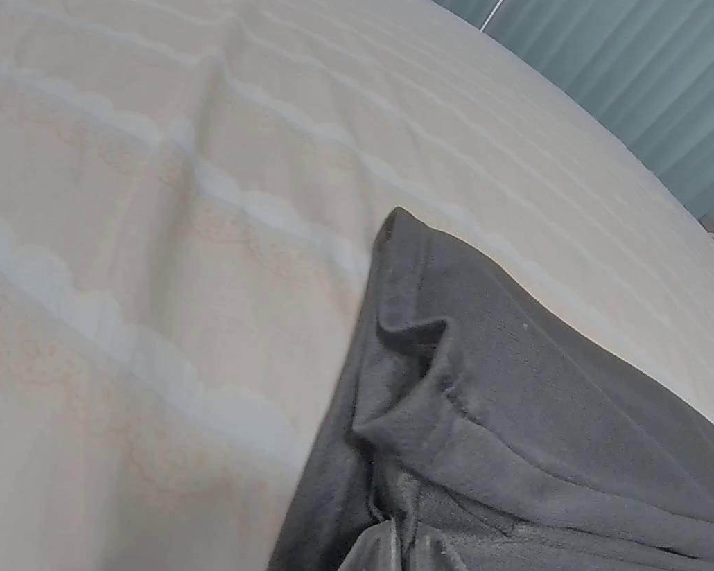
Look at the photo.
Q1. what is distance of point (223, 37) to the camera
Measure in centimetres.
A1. 22.5cm, roughly.

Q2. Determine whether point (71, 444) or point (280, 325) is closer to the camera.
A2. Point (71, 444) is closer to the camera.

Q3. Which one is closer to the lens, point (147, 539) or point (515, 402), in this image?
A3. point (147, 539)

